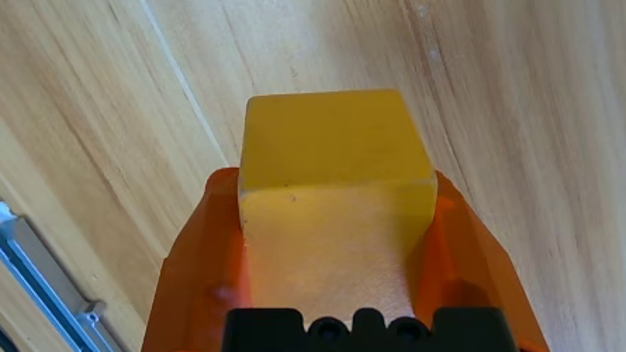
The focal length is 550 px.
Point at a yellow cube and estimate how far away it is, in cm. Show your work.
Position in the image: (336, 183)
Edges: (239, 211), (435, 202)
Size in the image = √((435 - 239)² + (211 - 202)²) = 196 px
True size ≈ 4.1 cm
Depth = focal length · true size / size in the image = 550 · 4.1 / 196 = 11.5 cm
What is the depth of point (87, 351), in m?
0.305
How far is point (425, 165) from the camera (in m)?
0.118
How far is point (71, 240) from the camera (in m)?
0.285
